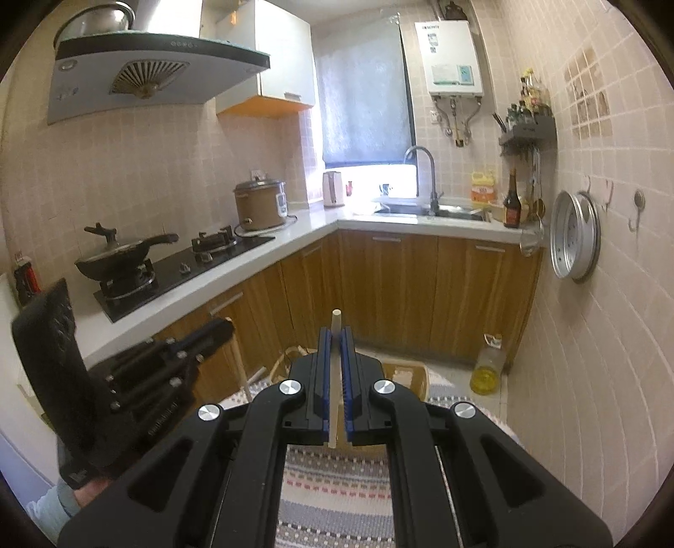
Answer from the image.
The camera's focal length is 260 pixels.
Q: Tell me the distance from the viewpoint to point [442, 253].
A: Its depth is about 113.2 cm.
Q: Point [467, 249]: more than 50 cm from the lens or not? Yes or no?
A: Yes
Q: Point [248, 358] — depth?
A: It's roughly 88.8 cm from the lens.
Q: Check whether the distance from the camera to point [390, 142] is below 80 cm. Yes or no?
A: No
